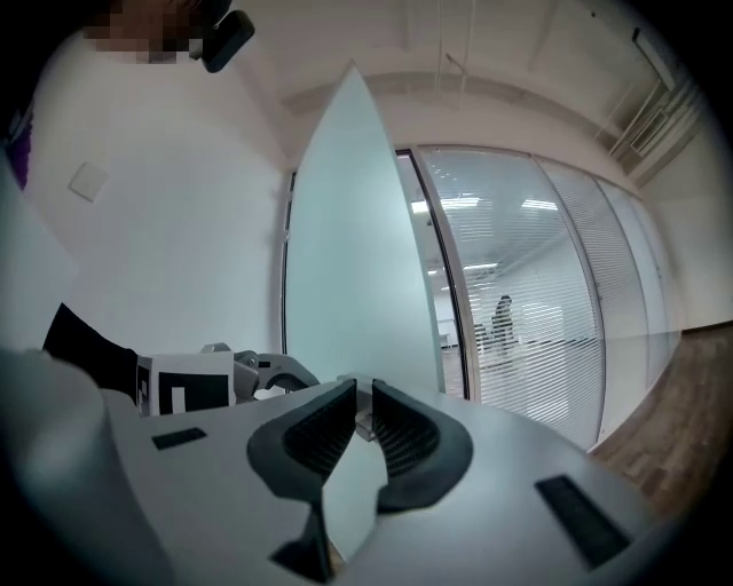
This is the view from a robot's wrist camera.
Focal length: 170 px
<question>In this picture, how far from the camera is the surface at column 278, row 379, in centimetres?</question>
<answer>17.7 cm</answer>
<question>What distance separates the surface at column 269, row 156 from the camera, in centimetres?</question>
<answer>82.8 cm</answer>
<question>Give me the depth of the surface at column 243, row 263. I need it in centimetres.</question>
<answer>67.3 cm</answer>
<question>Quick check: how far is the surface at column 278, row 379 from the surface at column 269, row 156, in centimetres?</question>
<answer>126.2 cm</answer>
